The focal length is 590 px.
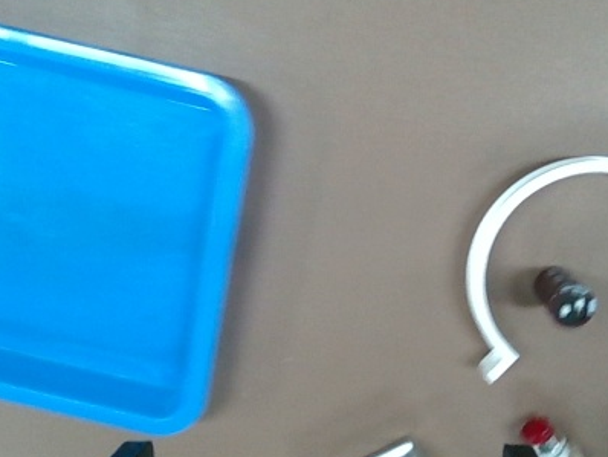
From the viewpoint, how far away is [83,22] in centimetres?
41.8

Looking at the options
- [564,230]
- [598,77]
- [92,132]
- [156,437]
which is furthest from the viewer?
[156,437]

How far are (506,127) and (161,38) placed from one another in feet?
0.788

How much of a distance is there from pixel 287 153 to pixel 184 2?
119 millimetres

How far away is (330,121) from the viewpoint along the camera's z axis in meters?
0.409

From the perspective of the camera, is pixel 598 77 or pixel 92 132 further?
pixel 92 132

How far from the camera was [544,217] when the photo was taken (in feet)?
1.320

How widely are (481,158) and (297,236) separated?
0.141 metres

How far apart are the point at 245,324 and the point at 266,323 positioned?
0.016 m

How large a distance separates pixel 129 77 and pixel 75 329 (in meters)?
0.201

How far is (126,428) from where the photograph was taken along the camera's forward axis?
1.482ft

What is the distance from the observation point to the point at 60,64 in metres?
0.424

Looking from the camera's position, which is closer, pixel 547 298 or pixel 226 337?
pixel 547 298

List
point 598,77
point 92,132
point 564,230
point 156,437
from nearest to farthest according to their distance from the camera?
point 598,77 → point 564,230 → point 92,132 → point 156,437

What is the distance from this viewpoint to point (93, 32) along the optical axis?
0.419m

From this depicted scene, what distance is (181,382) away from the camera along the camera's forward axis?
464 mm

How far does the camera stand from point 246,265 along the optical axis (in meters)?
0.440

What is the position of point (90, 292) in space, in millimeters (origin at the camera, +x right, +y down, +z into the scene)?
(-159, 49, 461)

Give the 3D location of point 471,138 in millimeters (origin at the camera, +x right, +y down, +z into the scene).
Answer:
(114, -62, 398)

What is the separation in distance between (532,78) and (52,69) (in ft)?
1.065

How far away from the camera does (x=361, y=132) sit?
1.338ft

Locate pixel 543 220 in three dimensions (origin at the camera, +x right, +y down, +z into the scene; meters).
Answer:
(0.168, -0.006, 0.403)

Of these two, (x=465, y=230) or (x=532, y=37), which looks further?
(x=465, y=230)
